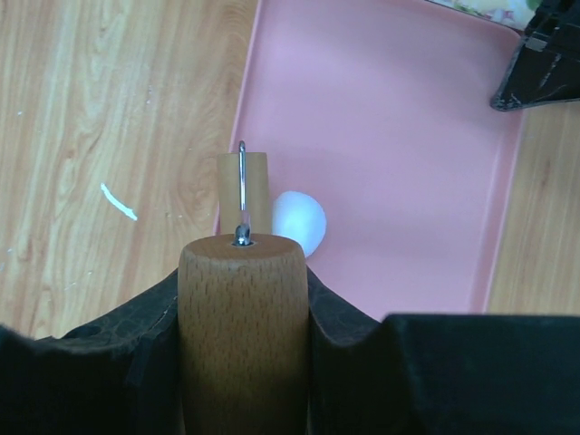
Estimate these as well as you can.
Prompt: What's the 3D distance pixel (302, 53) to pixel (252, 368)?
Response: about 25.3 cm

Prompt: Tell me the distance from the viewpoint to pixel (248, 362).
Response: about 8.3 cm

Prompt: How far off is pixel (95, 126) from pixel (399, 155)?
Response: about 22.2 cm

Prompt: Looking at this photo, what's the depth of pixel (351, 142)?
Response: about 29.6 cm

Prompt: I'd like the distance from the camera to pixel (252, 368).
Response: about 8.3 cm

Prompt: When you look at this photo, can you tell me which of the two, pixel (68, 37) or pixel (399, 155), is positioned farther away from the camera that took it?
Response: pixel (399, 155)

